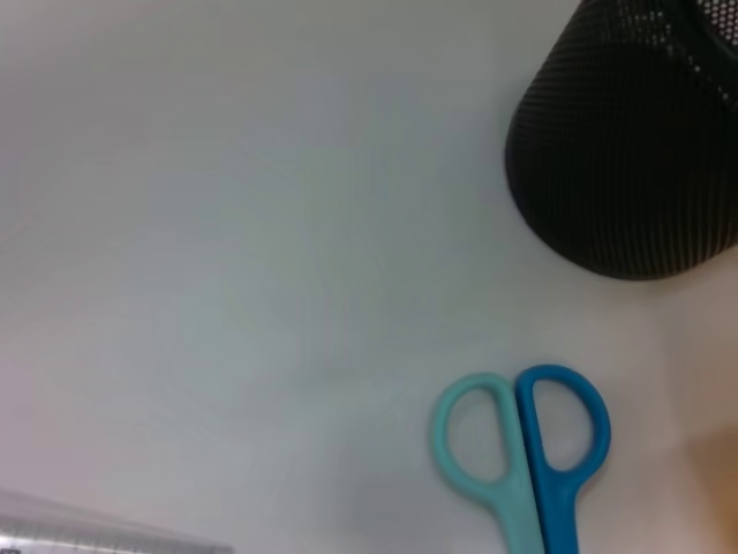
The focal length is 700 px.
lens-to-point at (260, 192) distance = 217 mm
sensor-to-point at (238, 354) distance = 203 mm
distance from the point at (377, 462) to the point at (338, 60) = 129 mm
